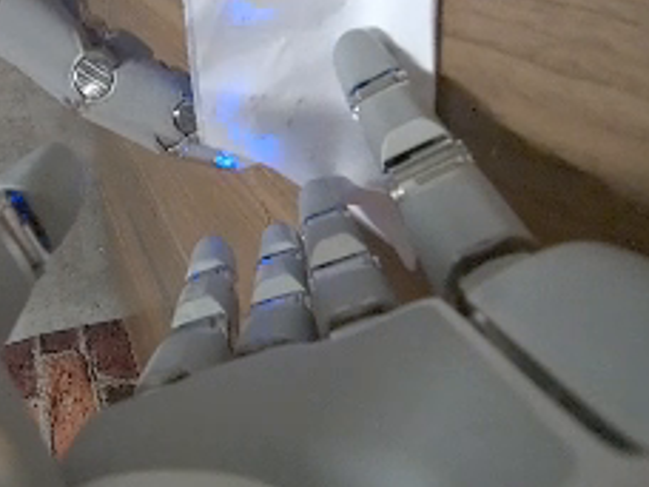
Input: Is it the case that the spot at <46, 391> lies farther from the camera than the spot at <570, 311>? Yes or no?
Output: yes
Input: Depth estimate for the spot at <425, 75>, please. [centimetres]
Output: 18.2
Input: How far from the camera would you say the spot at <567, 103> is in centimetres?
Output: 15.2
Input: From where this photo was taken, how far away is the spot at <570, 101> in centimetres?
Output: 15.1
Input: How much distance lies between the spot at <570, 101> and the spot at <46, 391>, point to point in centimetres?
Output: 78.2
